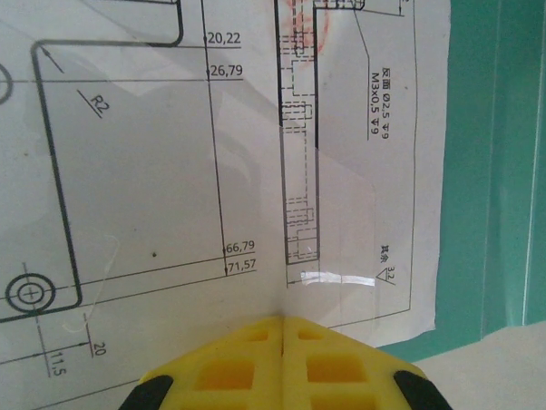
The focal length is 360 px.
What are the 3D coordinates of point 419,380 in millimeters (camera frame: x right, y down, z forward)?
(25, 30, 61)

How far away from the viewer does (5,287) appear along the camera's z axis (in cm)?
7.3

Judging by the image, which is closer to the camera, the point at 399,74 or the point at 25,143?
the point at 25,143

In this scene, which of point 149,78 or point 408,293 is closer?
point 149,78

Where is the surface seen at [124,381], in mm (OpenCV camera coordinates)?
(-35, 41, 83)

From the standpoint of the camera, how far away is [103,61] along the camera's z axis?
7.0cm

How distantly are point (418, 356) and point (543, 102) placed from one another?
0.094 meters

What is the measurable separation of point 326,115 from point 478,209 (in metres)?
0.063

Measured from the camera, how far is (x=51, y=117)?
0.069 m

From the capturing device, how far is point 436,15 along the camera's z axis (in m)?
0.095

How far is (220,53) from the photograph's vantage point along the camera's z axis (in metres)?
0.078

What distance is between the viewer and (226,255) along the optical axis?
8.7cm

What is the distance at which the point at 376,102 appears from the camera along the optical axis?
94 mm

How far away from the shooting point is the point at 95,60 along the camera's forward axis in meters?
0.070

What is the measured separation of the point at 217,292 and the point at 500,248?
9.8 centimetres

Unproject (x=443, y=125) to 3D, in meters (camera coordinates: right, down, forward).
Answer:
(0.050, -0.023, 0.103)

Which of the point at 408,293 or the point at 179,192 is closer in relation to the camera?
the point at 179,192

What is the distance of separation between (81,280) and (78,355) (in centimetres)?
1.7

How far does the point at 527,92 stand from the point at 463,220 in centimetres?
4.6

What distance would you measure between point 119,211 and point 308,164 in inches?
1.79

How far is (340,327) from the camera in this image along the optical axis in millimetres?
103
